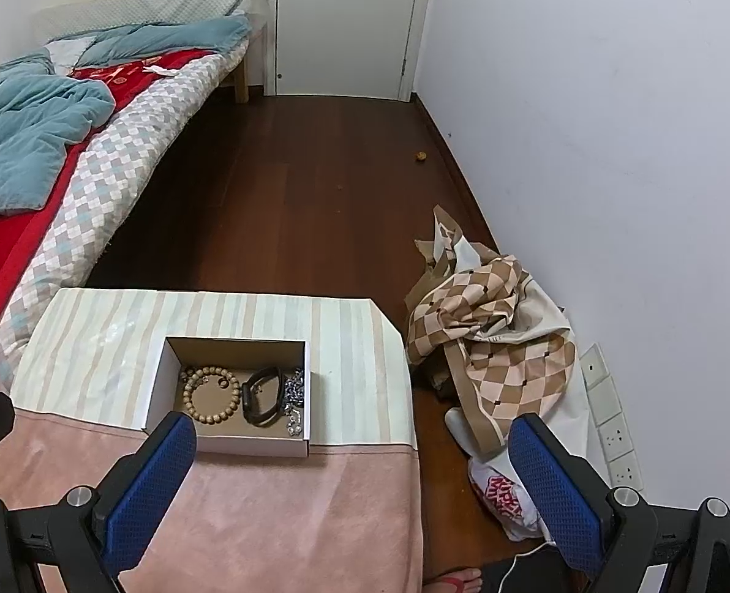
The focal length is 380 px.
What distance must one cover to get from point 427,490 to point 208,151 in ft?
5.471

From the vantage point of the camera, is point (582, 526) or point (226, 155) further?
point (226, 155)

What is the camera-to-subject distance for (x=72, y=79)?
746mm

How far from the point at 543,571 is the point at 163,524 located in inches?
31.91

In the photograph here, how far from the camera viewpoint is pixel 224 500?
35.6 cm

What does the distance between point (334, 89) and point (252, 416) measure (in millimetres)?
2259

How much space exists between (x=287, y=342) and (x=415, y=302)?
0.597 m

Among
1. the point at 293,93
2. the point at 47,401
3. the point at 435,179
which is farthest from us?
the point at 293,93

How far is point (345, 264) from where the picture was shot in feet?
4.053

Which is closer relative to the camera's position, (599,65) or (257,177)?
(599,65)

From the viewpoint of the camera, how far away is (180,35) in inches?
50.97

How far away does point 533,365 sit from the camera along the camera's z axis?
76.4cm

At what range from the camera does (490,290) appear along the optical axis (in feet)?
2.630

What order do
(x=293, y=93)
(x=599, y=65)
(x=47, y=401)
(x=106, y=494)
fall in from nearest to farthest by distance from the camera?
1. (x=106, y=494)
2. (x=47, y=401)
3. (x=599, y=65)
4. (x=293, y=93)

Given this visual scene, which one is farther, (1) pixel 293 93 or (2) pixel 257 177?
(1) pixel 293 93

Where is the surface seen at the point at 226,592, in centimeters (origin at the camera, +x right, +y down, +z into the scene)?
(-14.4, 31.2, 28.7)

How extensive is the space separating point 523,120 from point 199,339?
1.098 metres

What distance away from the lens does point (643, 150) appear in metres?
0.560

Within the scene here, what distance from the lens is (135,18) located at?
139.8 cm

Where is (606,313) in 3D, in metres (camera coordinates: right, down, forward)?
(0.533, 0.032, 0.711)

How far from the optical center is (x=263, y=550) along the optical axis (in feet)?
1.072

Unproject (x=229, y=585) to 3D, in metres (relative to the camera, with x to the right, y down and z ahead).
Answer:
(-0.140, 0.305, 0.294)

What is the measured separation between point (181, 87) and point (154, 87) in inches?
4.08
